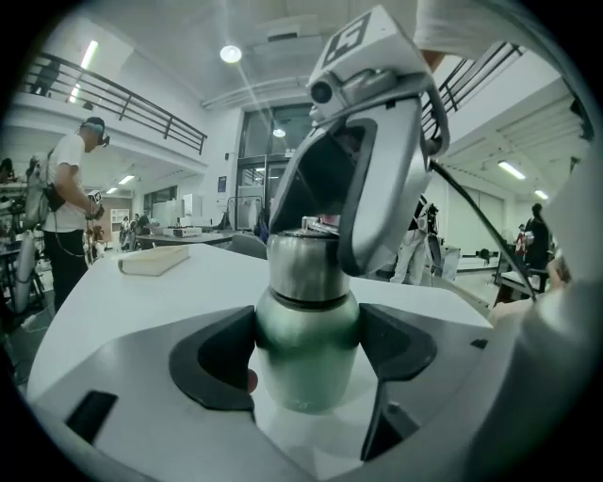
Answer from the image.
The surface at [220, 146] sits 3168 mm from the camera.
The surface at [211, 305] has a depth from the camera of 209 mm.
Along the camera's viewing axis, the surface at [291, 122] is 3167 mm out.
As far as I can tell, the surface at [296, 196] is 109 mm from the camera.
The surface at [377, 182] appears at a camera distance of 45 mm.
The surface at [292, 224] lies at roughly 112 mm from the camera.
From the viewpoint of this photo, the surface at [382, 299] is 250 mm away.
As the crow flies, the surface at [220, 146] to the surface at [382, 299] is 4693 mm.
